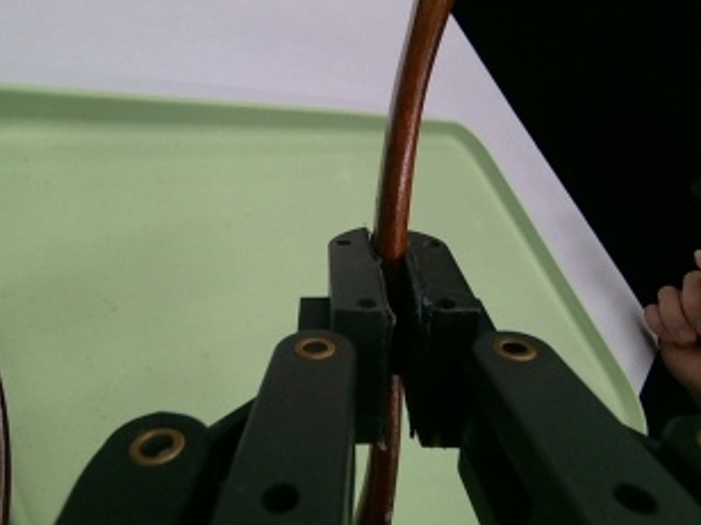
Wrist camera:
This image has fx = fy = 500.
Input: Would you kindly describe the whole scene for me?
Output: A black gripper is holding a thin, curved, glossy reddish-brown object upright between its jaws. Below it is a light green tray with a raised rim, resting on a pale surface. Part of a person's hand is visible at the right edge against a dark background.
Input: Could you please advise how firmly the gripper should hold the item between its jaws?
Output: Firmly enough to prevent slipping.
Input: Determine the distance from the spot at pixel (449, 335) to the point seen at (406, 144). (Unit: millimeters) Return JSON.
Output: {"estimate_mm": 38}
